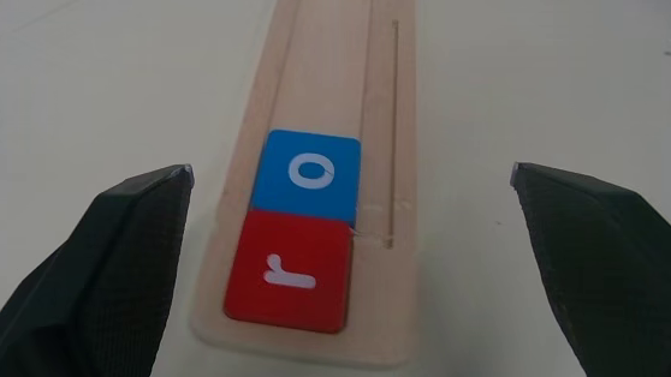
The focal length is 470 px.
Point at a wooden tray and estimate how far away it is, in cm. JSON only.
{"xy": [337, 71], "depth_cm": 18.3}
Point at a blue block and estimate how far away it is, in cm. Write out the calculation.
Position in the image: (308, 175)
Edge pixels: (259, 166), (358, 183)
Size in the image = √((358 − 259)² + (183 − 166)²) = 100 px
Physical size ≈ 3.0 cm
Depth = focal length × physical size ÷ size in the image = 470 × 3.0 ÷ 100 = 14.1 cm
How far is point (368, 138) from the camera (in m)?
0.16
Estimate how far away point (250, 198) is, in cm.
14.2
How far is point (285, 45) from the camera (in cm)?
19.4
